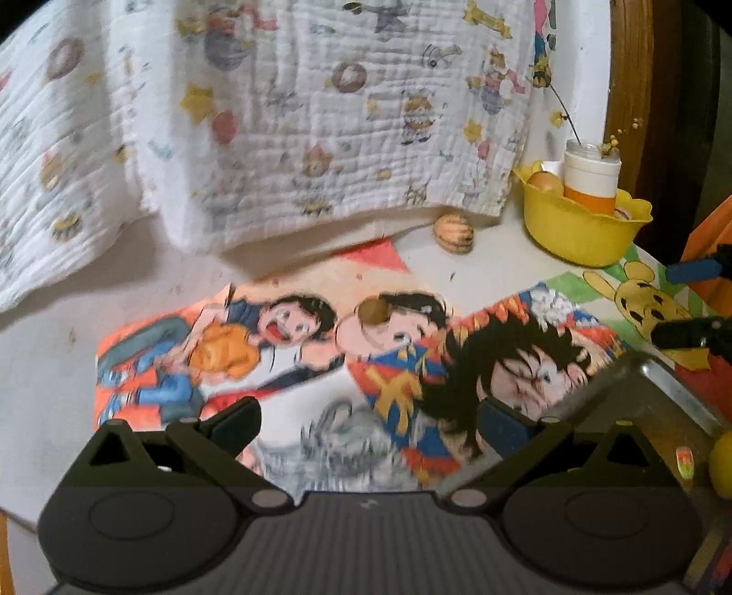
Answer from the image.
the small brown fruit at pixel (x=373, y=310) breadth:
0.031 m
